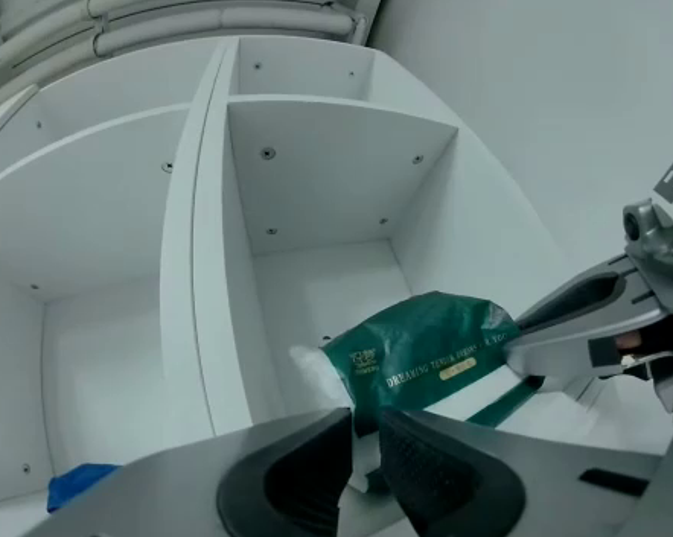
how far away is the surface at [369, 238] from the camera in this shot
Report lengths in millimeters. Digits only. 416
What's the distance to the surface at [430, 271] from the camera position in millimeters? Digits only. 339
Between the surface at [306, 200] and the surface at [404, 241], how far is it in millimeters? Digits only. 187
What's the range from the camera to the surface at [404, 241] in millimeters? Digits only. 392
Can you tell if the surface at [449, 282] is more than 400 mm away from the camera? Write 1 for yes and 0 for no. 0
